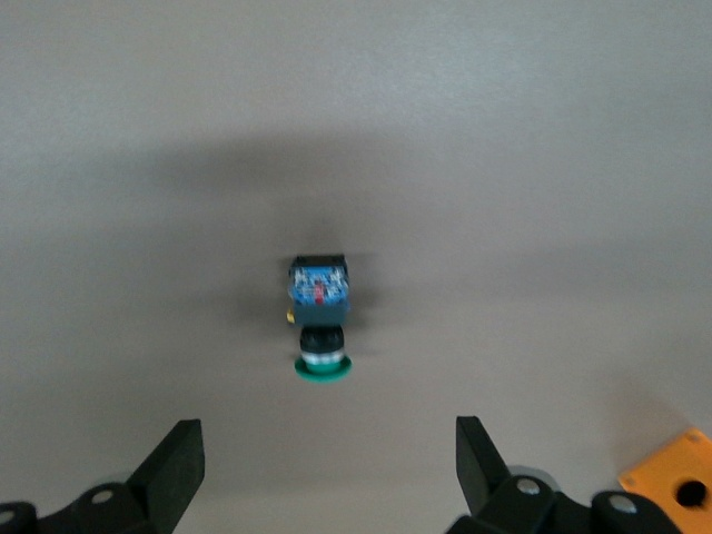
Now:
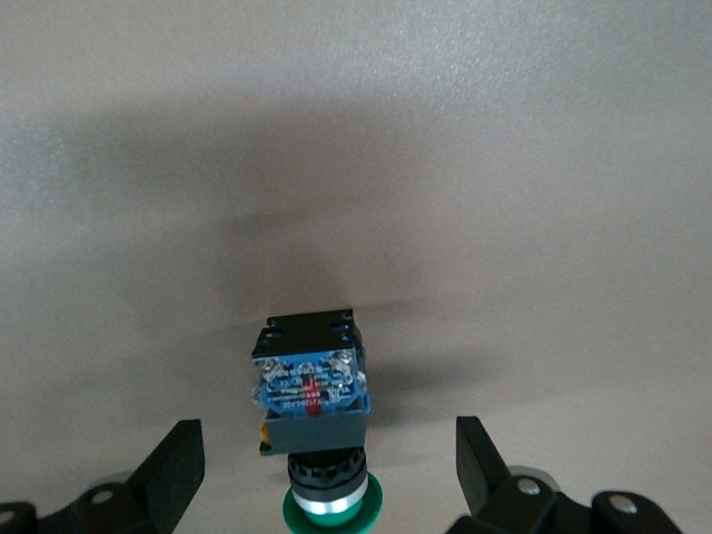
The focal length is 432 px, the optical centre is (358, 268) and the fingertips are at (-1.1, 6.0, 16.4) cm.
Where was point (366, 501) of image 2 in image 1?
[342, 364]
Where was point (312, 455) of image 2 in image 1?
[314, 327]
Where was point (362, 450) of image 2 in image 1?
[341, 330]
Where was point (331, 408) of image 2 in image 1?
[328, 301]
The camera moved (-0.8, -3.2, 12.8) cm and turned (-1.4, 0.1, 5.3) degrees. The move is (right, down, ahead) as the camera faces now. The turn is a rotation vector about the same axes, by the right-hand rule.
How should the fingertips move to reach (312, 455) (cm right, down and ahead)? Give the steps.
Same point in image 1: (314, 327)
Lens distortion: small
Corrected for the turn = (314, 327) rotated by (1.4, -0.1, -5.3) degrees = (319, 320)
Parallax in y = 320 − 455 = -135 px
Pixels from centre = 320 − 268 = 52 px
Depth = (focal length × move down − pixels from centre × move ahead) / parallax = (432 × (-3.2) − 52 × 12.8) / (-135) = (-1382.4 − 665.6) / (-135) = -2048 / (-135) = 15.2 cm
Right of the camera = (x − centre x) × depth / focal length = (312 − 358) × 15.2 / 432 = -1.6 cm
Down from the camera = (y − centre y) × depth / focal length = (455 − 268) × 15.2 / 432 = 6.6 cm
Offset = (right, down, depth) − fingertips = (-1.6, 6.6, 15.2) − (-1.1, 6.0, 16.4) = (-0.5, 0.6, -1.2) cm
Would closing now pinch that exact spot? yes
